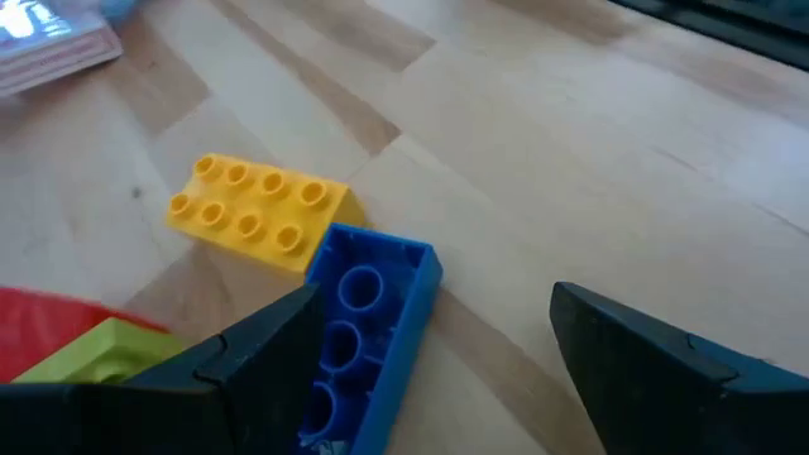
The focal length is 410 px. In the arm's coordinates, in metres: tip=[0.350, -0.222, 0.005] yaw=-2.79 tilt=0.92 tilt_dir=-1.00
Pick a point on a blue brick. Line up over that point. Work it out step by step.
Blue brick: at (374, 269)
Where the gripper would land: (455, 320)
Gap right in the picture ≈ -0.018 m
Gap up in the picture ≈ 0.010 m
Picture right, in the arm's axes = (cos(yaw), sin(yaw)) = (cos(-2.79), sin(-2.79)) = (-0.939, -0.344)
Picture up, in the arm's axes = (-sin(yaw), cos(yaw)) = (0.344, -0.939)
Move = gap right × picture right + gap up × picture up = -0.018 × (-0.939, -0.344) + 0.010 × (0.344, -0.939) = (0.020, -0.003) m
Target = tip + move = (0.350, -0.222) + (0.020, -0.003) = (0.370, -0.225) m
Distance to move = √(0.020² + (-0.003)²) = 0.02022 m
Already lined up (within 0.02 m)? 0.02022 ≥ 0.02, so no
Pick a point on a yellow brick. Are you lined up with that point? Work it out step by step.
Yellow brick: at (262, 209)
Where the gripper would land: (455, 320)
Gap right in the picture ≈ -0.057 m
Gap up in the picture ≈ 0.035 m
Picture right, in the arm's axes = (cos(yaw), sin(yaw)) = (cos(-2.79), sin(-2.79)) = (-0.939, -0.344)
Picture up, in the arm's axes = (-sin(yaw), cos(yaw)) = (0.344, -0.939)
Move = gap right × picture right + gap up × picture up = -0.057 × (-0.939, -0.344) + 0.035 × (0.344, -0.939) = (0.066, -0.013) m
Target = tip + move = (0.350, -0.222) + (0.066, -0.013) = (0.416, -0.235) m
Distance to move = √(0.066² + (-0.013)²) = 0.067 m
Lined up (within 0.02 m)? 0.067 ≥ 0.02, so no
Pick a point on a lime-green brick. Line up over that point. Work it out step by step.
Lime-green brick: at (119, 348)
Where the gripper would land: (455, 320)
Gap right in the picture ≈ -0.088 m
Gap up in the picture ≈ -0.010 m
Picture right, in the arm's axes = (cos(yaw), sin(yaw)) = (cos(-2.79), sin(-2.79)) = (-0.939, -0.344)
Picture up, in the arm's axes = (-sin(yaw), cos(yaw)) = (0.344, -0.939)
Move = gap right × picture right + gap up × picture up = -0.088 × (-0.939, -0.344) + (-0.010) × (0.344, -0.939) = (0.079, 0.040) m
Target = tip + move = (0.350, -0.222) + (0.079, 0.040) = (0.429, -0.182) m
Distance to move = √(0.079² + 0.040²) = 0.089 m
Already lined up (within 0.02 m)? 0.089 ≥ 0.02, so no
